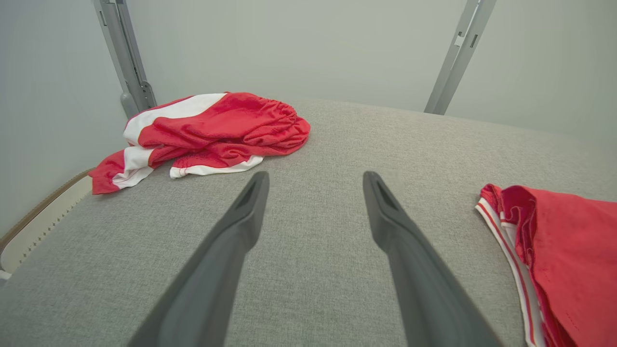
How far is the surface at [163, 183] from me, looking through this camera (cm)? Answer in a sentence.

Seen from the camera, the surface at [163, 183] lies at a depth of 26.6 centimetres.

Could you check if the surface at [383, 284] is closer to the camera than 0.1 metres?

no

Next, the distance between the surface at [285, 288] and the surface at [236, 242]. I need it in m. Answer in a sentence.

From the surface at [285, 288] to the surface at [236, 242] it is 0.141 metres.

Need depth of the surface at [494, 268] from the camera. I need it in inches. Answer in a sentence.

The z-distance from the camera to the surface at [494, 268] is 8.4 inches.

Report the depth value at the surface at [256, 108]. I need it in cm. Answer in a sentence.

Measured from the camera, the surface at [256, 108] is 32.6 centimetres away.

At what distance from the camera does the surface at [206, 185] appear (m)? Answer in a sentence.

From where the picture was taken, the surface at [206, 185] is about 0.265 metres away.

